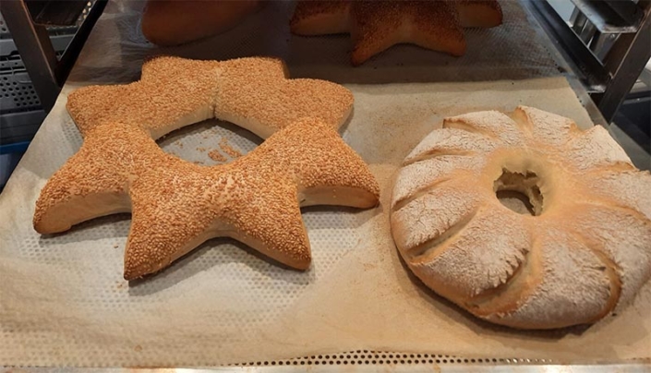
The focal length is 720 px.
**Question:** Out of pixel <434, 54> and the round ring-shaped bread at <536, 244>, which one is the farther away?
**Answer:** pixel <434, 54>

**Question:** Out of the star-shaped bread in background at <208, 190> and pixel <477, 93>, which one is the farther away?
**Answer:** pixel <477, 93>

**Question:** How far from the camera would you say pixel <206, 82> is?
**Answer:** 75.4 centimeters

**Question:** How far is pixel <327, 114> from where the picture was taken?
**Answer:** 73.6 centimeters

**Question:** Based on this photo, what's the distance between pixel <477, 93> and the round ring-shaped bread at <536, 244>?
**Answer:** 26.1 centimeters

